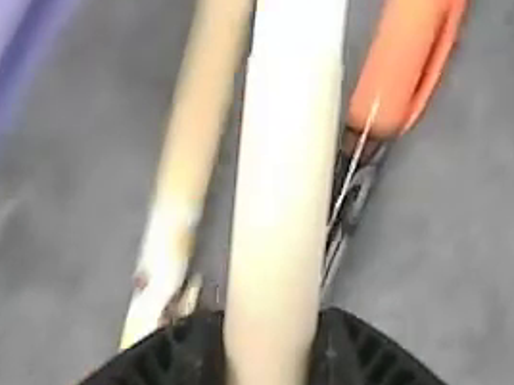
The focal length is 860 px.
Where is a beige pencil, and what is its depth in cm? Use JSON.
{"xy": [198, 98], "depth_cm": 18.4}
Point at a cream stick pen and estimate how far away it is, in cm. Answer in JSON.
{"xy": [280, 117], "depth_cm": 12.3}
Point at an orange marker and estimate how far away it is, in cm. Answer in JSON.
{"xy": [411, 31], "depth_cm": 17.7}
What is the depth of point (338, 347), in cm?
12.4
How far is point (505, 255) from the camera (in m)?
0.205
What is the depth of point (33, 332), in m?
0.209
